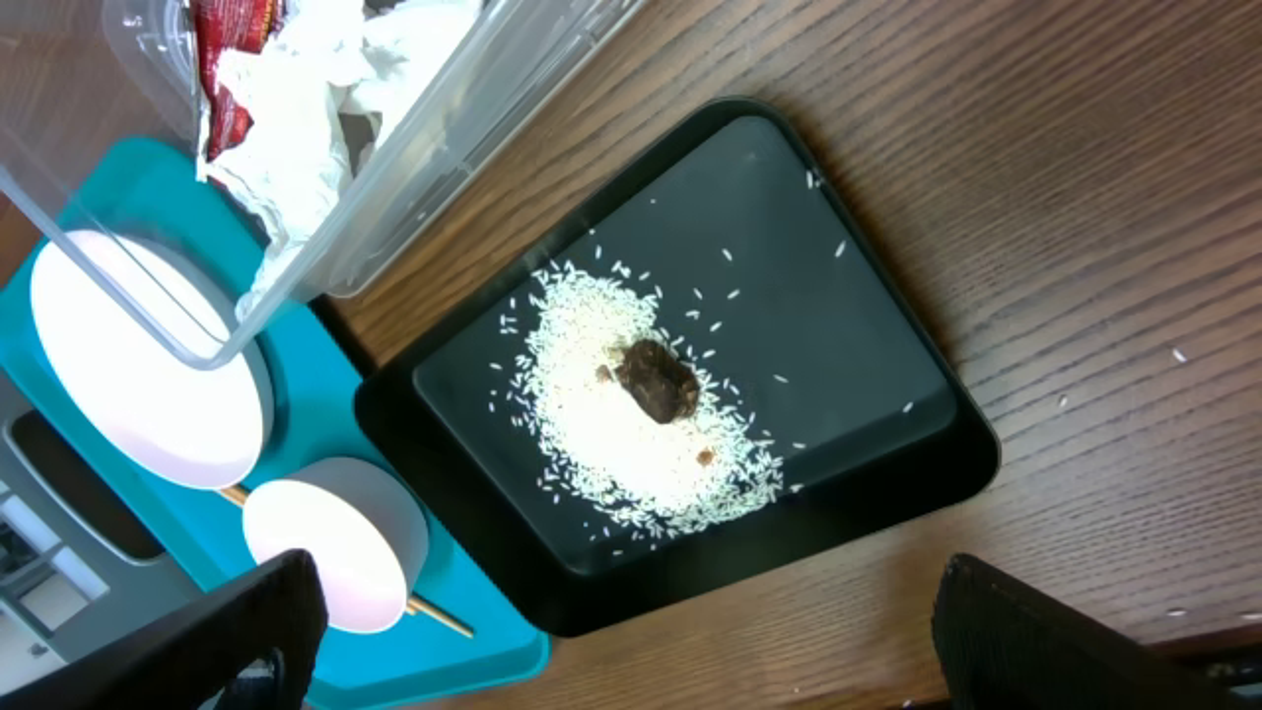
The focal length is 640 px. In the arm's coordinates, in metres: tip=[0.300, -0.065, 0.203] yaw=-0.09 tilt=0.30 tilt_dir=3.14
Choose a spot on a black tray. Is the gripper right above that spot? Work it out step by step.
Black tray: pixel (720, 190)
Where the gripper would land: (770, 231)
Gap right in the picture ~ -0.023 m
Gap up in the picture ~ 0.016 m
Picture right, in the arm's axes = (cos(yaw), sin(yaw)) = (cos(-0.09), sin(-0.09)) = (0.996, -0.090)
Picture up, in the arm's axes = (-sin(yaw), cos(yaw)) = (0.090, 0.996)
Move = gap right * picture right + gap up * picture up = -0.023 * (0.996, -0.090) + 0.016 * (0.090, 0.996) = (-0.021, 0.018) m
New position = tip + move = (0.300, -0.065) + (-0.021, 0.018) = (0.279, -0.047) m
Length of the move = sqrt((-0.021)**2 + 0.018**2) = 0.028 m
Lined up (within 0.02 m)? 0.028 >= 0.02, so no
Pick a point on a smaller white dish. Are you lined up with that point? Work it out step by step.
Smaller white dish: pixel (336, 511)
Where the gripper would land: (770, 231)
Gap right in the picture ~ -0.227 m
Gap up in the picture ~ -0.174 m
Picture right, in the arm's axes = (cos(yaw), sin(yaw)) = (cos(-0.09), sin(-0.09)) = (0.996, -0.090)
Picture up, in the arm's axes = (-sin(yaw), cos(yaw)) = (0.090, 0.996)
Move = gap right * picture right + gap up * picture up = -0.227 * (0.996, -0.090) + (-0.174) * (0.090, 0.996) = (-0.242, -0.153) m
New position = tip + move = (0.300, -0.065) + (-0.242, -0.153) = (0.058, -0.218) m
Length of the move = sqrt((-0.242)**2 + (-0.153)**2) = 0.286 m
Lined up (within 0.02 m)? 0.286 >= 0.02, so no
